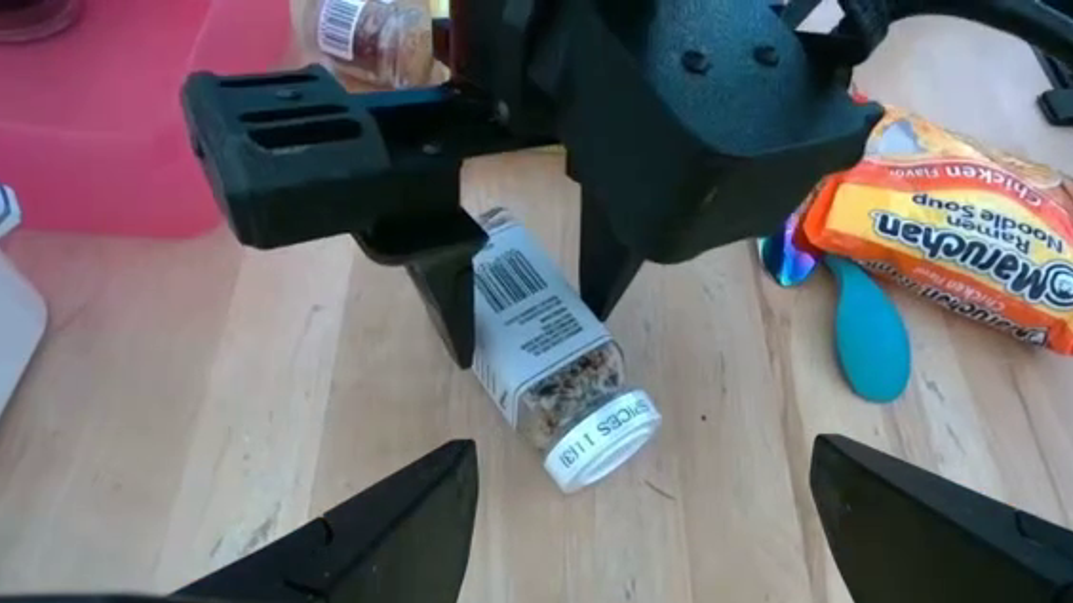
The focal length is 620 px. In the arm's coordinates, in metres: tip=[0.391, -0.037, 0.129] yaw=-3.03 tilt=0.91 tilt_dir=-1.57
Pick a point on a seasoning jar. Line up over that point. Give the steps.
Seasoning jar: pixel (546, 360)
Going straight down, the gripper lands at: (563, 592)
Error right in the picture: about -0.012 m
Error up in the picture: about 0.068 m
Picture right, in the arm's axes = (cos(yaw), sin(yaw)) = (cos(-3.03), sin(-3.03)) = (-0.994, -0.111)
Picture up, in the arm's axes = (-sin(yaw), cos(yaw)) = (0.111, -0.994)
Move = error right * picture right + error up * picture up = -0.012 * (-0.994, -0.111) + 0.068 * (0.111, -0.994) = (0.019, -0.066) m
New position = tip + move = (0.391, -0.037) + (0.019, -0.066) = (0.410, -0.103) m
Distance to move = sqrt(0.019^2 + (-0.066)^2) = 0.069 m
Lined up to begin with (within 0.02 m)? 0.069 >= 0.02, so no
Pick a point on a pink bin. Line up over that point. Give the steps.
Pink bin: pixel (69, 105)
Going straight down, the gripper lands at: (563, 592)
Error right in the picture: about -0.246 m
Error up in the picture: about 0.216 m
Picture right, in the arm's axes = (cos(yaw), sin(yaw)) = (cos(-3.03), sin(-3.03)) = (-0.994, -0.111)
Picture up, in the arm's axes = (-sin(yaw), cos(yaw)) = (0.111, -0.994)
Move = error right * picture right + error up * picture up = -0.246 * (-0.994, -0.111) + 0.216 * (0.111, -0.994) = (0.269, -0.187) m
New position = tip + move = (0.391, -0.037) + (0.269, -0.187) = (0.660, -0.224) m
Distance to move = sqrt(0.269^2 + (-0.187)^2) = 0.328 m
Lined up to begin with (within 0.02 m)? 0.328 >= 0.02, so no
